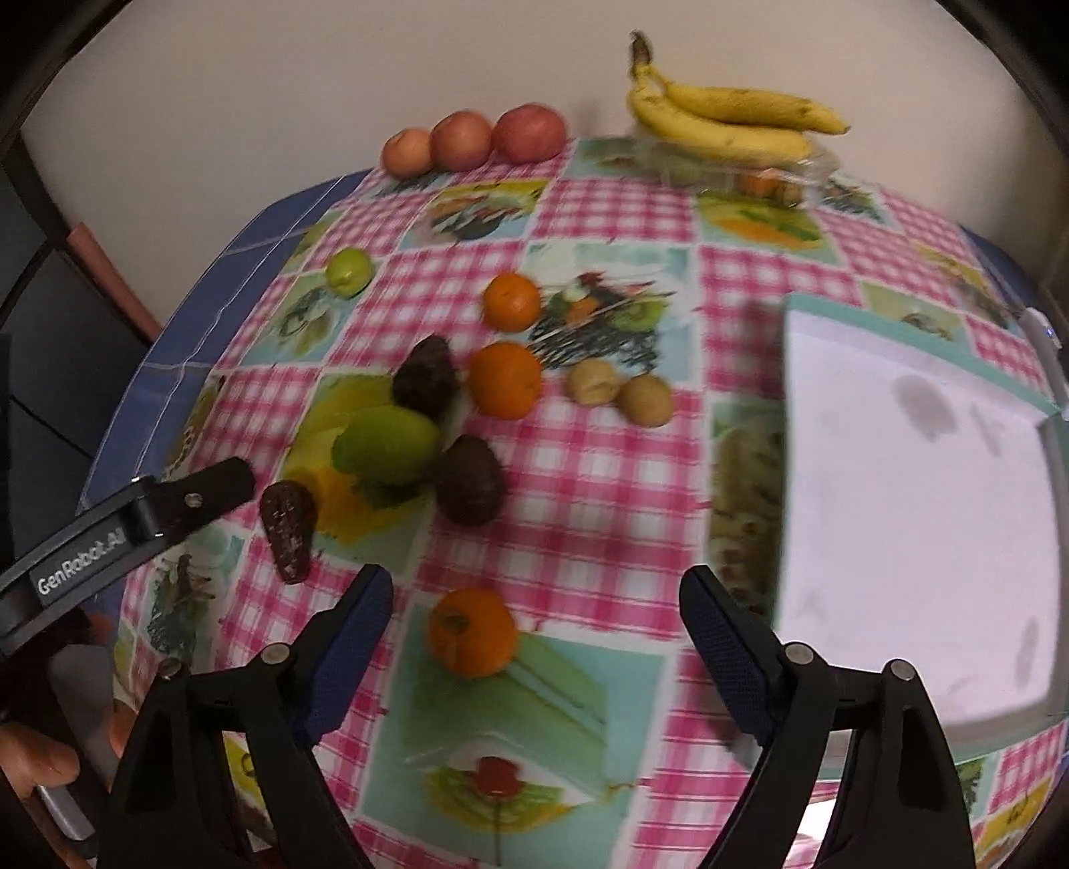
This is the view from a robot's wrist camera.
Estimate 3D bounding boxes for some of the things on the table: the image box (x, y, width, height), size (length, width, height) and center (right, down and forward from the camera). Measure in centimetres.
1. dark brown avocado: [434, 434, 73, 92], [3.8, 3.0, 2.8], [-2.7, 2.3, 18.3] cm
2. green mango: [331, 404, 109, 82], [6.1, 3.3, 3.4], [-7.4, 1.0, 19.7] cm
3. small beige potato: [616, 374, 59, 54], [2.4, 2.1, 2.1], [5.4, -1.3, 19.2] cm
4. orange fruit: [468, 342, 74, 78], [3.4, 2.9, 3.5], [-1.3, -2.2, 20.2] cm
5. small beige potato: [565, 358, 59, 48], [2.7, 1.7, 2.1], [3.0, -2.3, 20.3] cm
6. orange fruit: [482, 273, 59, 59], [3.2, 2.8, 2.9], [-1.1, -7.5, 23.6] cm

